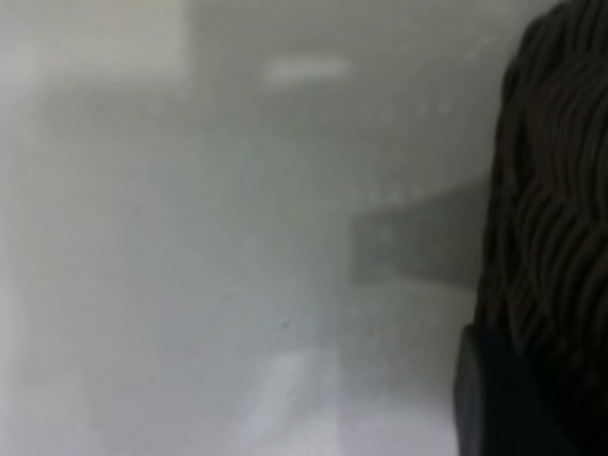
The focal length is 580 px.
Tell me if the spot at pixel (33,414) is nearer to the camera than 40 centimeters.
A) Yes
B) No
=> A)
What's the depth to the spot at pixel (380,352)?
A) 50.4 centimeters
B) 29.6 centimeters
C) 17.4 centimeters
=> C)
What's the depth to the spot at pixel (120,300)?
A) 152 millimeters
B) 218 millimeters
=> A)
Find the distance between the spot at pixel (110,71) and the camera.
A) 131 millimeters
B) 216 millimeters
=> A)
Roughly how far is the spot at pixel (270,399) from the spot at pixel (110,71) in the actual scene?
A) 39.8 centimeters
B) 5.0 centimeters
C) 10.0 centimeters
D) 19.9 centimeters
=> C)
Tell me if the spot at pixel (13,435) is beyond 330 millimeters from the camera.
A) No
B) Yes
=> A)
